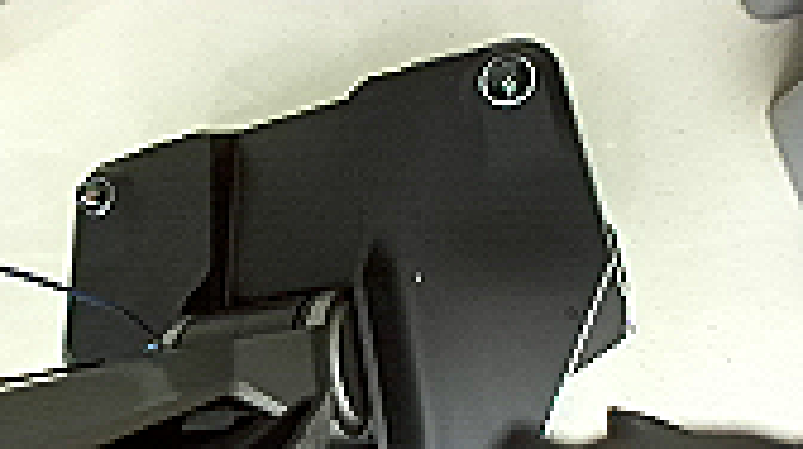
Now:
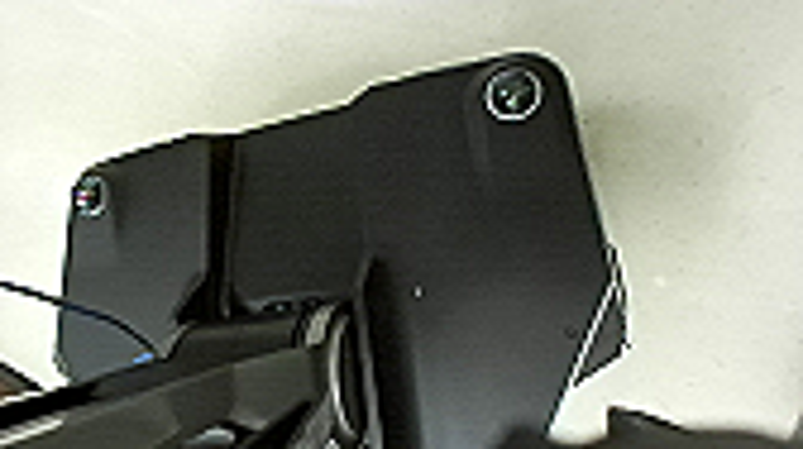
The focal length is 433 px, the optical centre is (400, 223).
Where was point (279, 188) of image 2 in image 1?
[280, 182]
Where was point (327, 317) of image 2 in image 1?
[327, 303]
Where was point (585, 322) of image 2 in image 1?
[585, 301]
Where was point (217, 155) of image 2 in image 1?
[218, 153]
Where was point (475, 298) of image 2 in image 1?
[476, 281]
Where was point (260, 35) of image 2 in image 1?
[258, 37]
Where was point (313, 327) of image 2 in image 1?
[313, 312]
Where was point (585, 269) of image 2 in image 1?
[585, 248]
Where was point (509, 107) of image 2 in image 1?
[504, 93]
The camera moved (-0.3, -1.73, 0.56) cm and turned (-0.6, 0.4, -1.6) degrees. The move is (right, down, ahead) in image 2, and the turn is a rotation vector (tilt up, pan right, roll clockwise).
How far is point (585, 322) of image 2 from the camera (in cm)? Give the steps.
Same point in image 1: (585, 301)
Lens distortion: small
With the camera's turn undone = (585, 301) rotated by (0.6, -0.4, 1.6) degrees = (579, 301)
Shift in y = 301 − 322 = -21 px
Pixels from centre = 301 − 223 = 78 px
Depth = (focal length × move down − pixels from centre × move ahead) / shift = (433 × (-1.73) − 78 × 0.56) / (-21) = (-749.09 − 43.68) / (-21) = -792.77 / (-21) = 37.8 cm
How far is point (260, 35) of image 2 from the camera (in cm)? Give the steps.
Same point in image 1: (258, 37)
Lens distortion: small
With the camera's turn undone = (258, 37) rotated by (0.6, -0.4, 1.6) degrees = (259, 27)
Shift in y = 27 − 35 = -8 px, too small to triangulate
Depth by eye ≈ 85.3 cm
